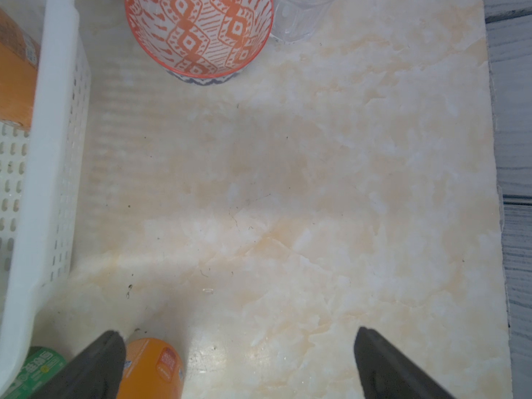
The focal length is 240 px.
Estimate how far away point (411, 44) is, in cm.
27.0
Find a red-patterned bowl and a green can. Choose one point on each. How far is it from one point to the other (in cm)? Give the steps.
Red-patterned bowl: at (198, 10), depth ≈ 23.2 cm
Green can: at (44, 363), depth ≈ 18.9 cm
Gap across the image ≈ 30.8 cm
Depth gap = 23.2 − 18.9 = 4.3 cm
Total distance = √(gap across the image² + depth gap²) = √(30.8² + 4.3²) = 31.1 cm
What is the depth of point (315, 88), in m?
0.254
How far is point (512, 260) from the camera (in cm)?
30.4
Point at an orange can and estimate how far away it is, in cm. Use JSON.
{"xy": [152, 372], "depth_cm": 17.6}
